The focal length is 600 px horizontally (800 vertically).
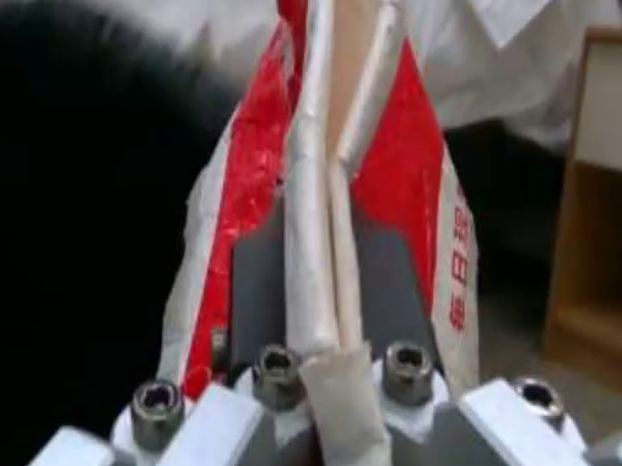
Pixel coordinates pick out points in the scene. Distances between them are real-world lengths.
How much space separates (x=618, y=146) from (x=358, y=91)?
971 millimetres

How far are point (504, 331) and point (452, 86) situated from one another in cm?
47.8

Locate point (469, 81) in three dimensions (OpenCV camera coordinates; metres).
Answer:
(0.217, -0.159, 0.854)

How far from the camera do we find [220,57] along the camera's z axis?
0.595 metres

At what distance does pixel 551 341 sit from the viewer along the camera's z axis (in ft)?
3.598

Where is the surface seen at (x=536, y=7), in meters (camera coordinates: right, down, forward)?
(0.290, -0.219, 0.801)

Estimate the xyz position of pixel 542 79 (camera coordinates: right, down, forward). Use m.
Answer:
(0.334, -0.168, 0.901)

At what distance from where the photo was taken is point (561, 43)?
88.3cm

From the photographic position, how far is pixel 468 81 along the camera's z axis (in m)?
0.853

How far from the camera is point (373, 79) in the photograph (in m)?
0.132

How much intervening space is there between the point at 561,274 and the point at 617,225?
0.173 metres

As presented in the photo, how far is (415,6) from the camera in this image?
31.16 inches

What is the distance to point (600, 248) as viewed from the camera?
3.707 ft

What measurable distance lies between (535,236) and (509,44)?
1.468 ft

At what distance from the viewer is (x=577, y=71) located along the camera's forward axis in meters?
1.022

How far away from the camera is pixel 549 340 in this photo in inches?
43.21
